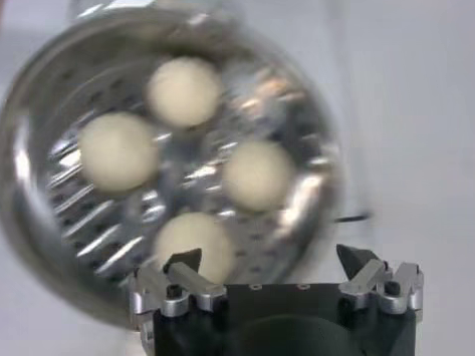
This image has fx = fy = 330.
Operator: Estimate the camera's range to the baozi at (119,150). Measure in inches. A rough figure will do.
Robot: 12 inches
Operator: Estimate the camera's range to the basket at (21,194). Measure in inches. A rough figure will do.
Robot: 11 inches
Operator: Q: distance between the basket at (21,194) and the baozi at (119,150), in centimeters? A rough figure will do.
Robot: 9 centimeters
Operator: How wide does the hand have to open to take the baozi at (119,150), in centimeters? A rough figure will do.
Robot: 6 centimeters
